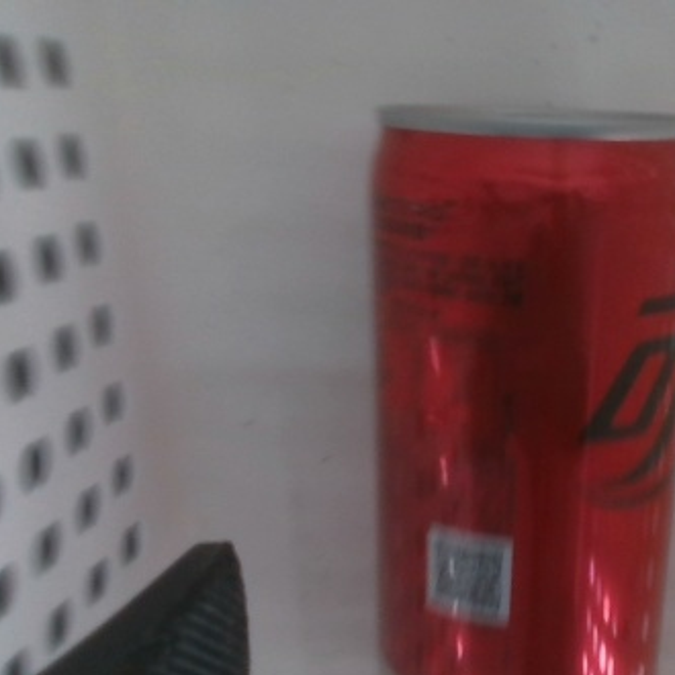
In the plane at right angles to the fingers, the tool must move to align with the slim red soda can at [532, 410] by 1 centimeter right and 1 centimeter up.
The slim red soda can at [532, 410] lies ahead of the gripper tips, along the gripper axis, by 4 centimeters.
